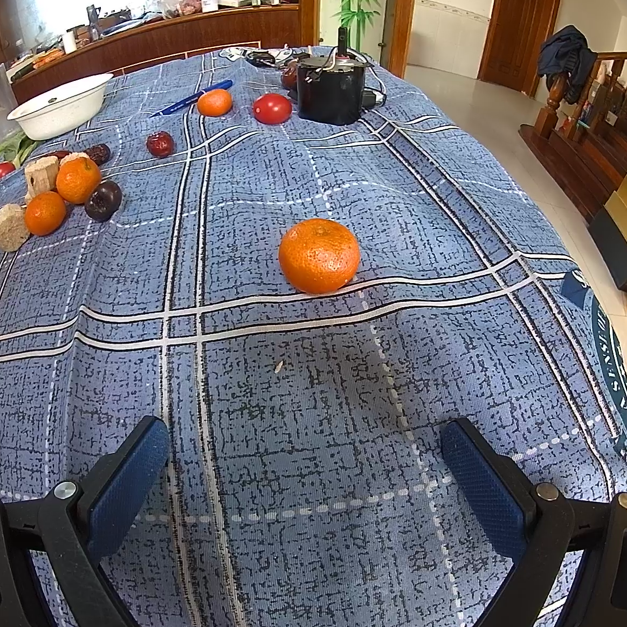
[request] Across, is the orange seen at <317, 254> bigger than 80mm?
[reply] no
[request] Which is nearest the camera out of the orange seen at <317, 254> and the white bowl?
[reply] The orange, by the look of it.
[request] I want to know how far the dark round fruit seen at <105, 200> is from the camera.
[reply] Its depth is about 168mm.
